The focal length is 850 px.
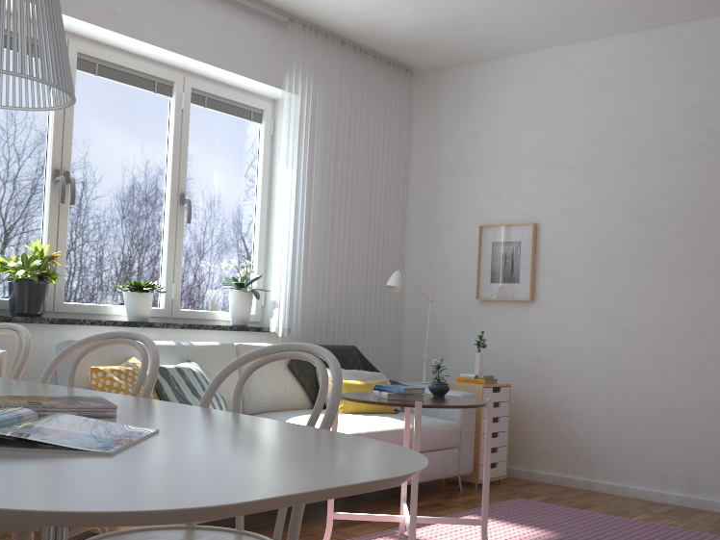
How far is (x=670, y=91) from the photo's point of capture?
5.25 meters

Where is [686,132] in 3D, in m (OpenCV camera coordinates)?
(1.97, -0.83, 5.16)

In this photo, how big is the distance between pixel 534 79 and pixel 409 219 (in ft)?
4.48

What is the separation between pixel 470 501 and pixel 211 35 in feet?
10.1

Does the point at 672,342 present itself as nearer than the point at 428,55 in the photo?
Yes

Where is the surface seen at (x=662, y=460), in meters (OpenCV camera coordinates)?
(1.83, 1.15, 5.06)

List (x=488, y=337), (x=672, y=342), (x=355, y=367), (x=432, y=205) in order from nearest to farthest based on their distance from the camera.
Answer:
(x=672, y=342) → (x=355, y=367) → (x=488, y=337) → (x=432, y=205)

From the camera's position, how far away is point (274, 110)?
5.75 metres

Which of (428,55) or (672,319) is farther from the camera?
(428,55)

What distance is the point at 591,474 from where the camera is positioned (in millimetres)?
5346

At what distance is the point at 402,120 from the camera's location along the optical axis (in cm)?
631

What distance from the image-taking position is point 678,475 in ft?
16.4

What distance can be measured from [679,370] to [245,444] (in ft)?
14.1

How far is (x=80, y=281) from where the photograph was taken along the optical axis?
15.3 feet

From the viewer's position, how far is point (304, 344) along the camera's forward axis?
6.13 ft

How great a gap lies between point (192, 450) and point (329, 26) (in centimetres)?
479

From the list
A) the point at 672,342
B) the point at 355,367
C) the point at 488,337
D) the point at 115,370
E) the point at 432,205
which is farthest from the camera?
the point at 432,205

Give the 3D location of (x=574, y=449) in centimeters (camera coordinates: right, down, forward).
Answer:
(138, 116, 544)

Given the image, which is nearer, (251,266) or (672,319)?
(672,319)

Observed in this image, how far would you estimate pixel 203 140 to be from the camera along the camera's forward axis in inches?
210

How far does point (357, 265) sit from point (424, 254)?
0.66m

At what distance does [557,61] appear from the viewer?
5770mm

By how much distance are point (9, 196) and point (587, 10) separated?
11.2 ft
